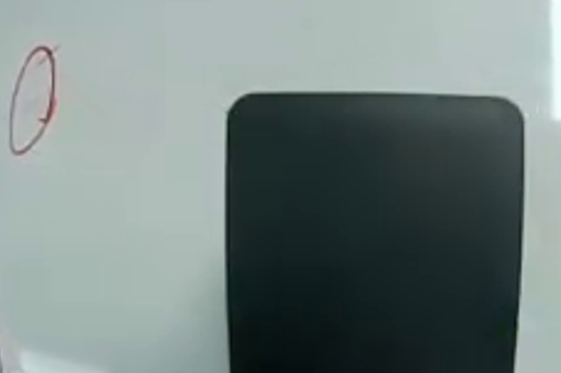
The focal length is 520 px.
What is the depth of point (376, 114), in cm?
8.1
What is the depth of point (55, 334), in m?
0.20
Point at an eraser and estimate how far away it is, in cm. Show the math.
Location: (371, 347)
Opposite edges: (231, 368), (512, 368)
Apparent span = 512 - 231 = 281 px
Actual span ≈ 4.7 cm
Depth = focal length × actual span / apparent span = 520 × 4.7 / 281 = 8.7 cm
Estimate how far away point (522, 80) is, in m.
0.18
